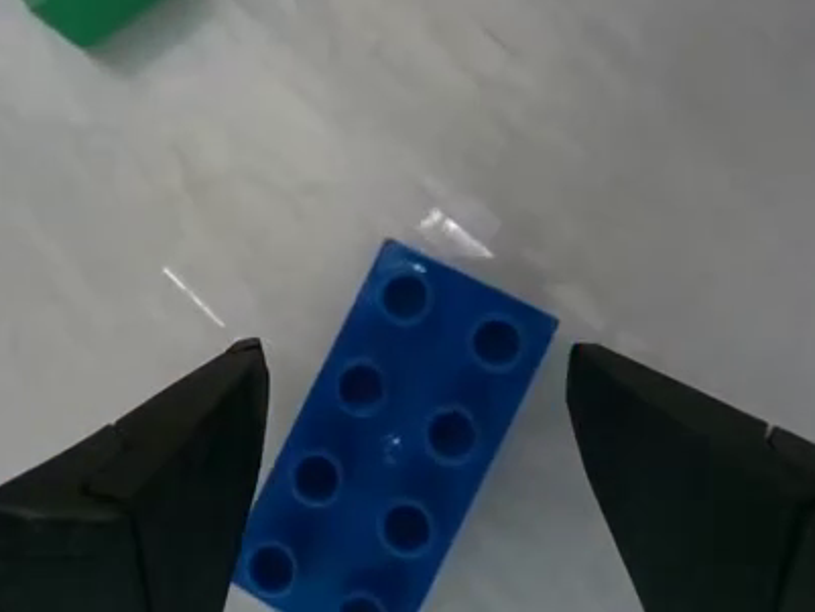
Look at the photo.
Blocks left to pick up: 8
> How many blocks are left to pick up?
8 blocks
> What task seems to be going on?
The robot seems to be lining up to pick up a toy block.
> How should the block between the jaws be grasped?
Turn the gripper to line up with its long sides, then close gently.
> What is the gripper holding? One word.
Nothing
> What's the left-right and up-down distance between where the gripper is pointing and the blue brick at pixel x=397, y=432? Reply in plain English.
To face the blue brick at pixel x=397, y=432 head-on, the hand should translate 0.4 cm left and 0.9 cm down.
